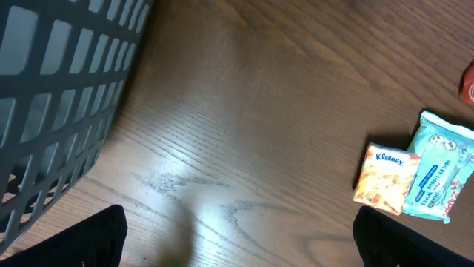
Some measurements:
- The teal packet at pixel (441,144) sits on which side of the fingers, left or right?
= right
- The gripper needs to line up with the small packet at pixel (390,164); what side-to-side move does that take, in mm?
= right: 179
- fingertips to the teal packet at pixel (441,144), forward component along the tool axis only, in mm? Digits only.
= 178
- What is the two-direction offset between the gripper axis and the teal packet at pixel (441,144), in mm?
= right: 241, down: 63
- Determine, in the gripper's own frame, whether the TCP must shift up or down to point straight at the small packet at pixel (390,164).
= down
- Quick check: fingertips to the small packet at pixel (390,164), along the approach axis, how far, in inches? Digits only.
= 6.5
